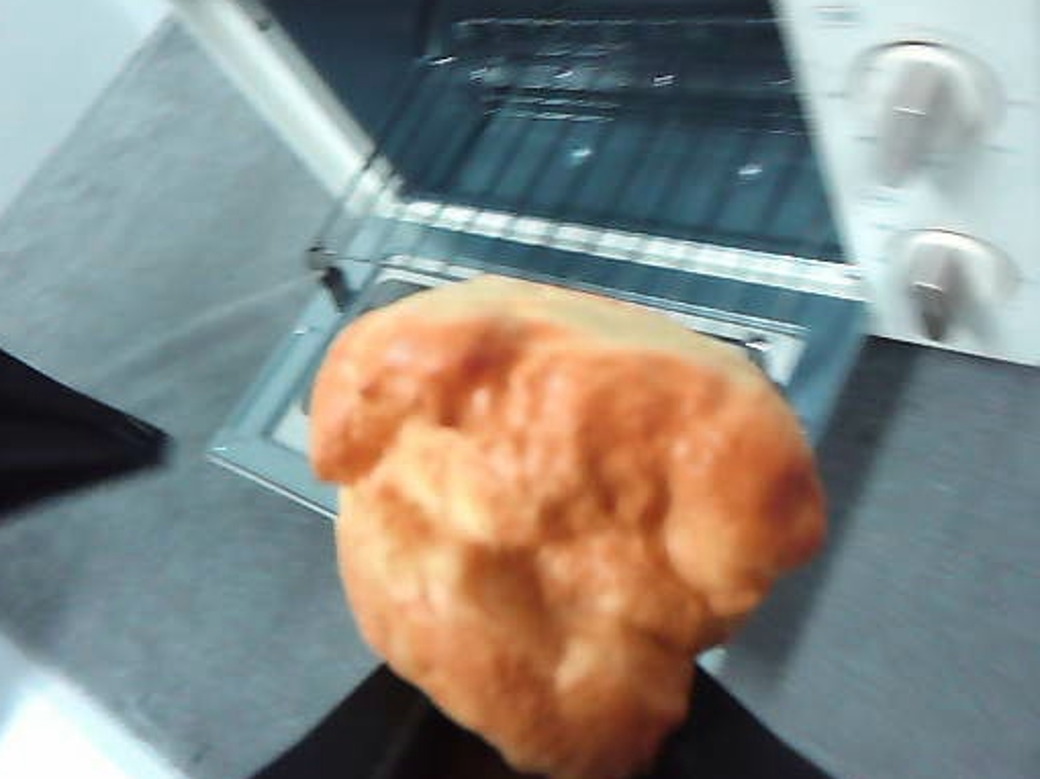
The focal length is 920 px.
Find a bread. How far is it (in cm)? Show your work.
Location: (556, 528)
Edge pixels: (340, 338), (725, 639)
Apparent size = √((725 - 340)² + (639 - 338)²) = 489 px
True size ≈ 4.6 cm
Depth = focal length · true size / apparent size = 920 · 4.6 / 489 = 8.7 cm
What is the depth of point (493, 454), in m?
0.080
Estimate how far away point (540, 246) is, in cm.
46.0
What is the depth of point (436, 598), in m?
0.078
